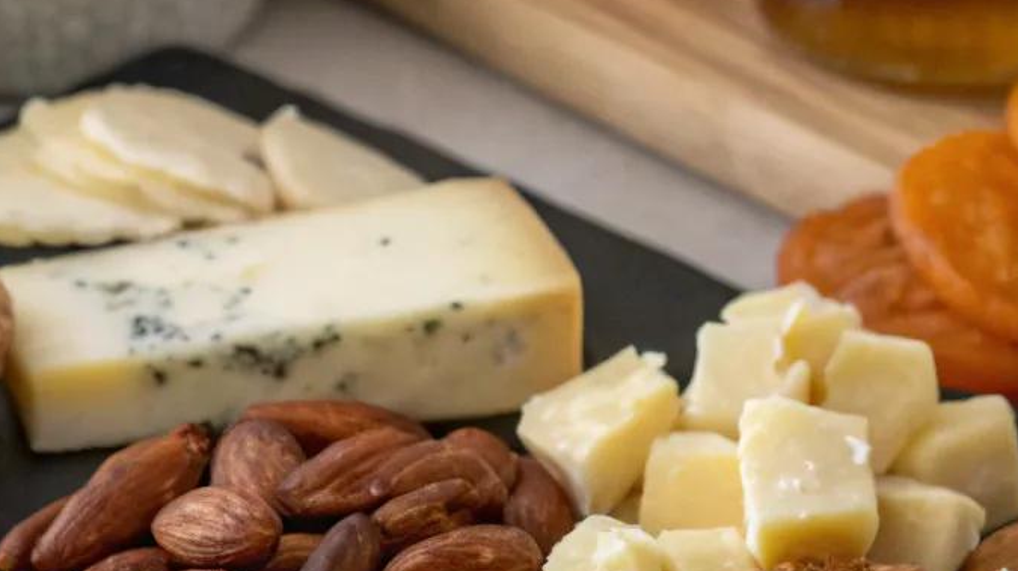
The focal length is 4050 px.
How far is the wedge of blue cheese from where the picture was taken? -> 60.3 centimeters
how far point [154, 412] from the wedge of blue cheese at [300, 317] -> 2.6 centimeters
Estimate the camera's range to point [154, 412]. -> 59.8 centimeters
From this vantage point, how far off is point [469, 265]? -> 60.8 centimeters
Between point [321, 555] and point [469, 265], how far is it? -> 7.2 centimeters
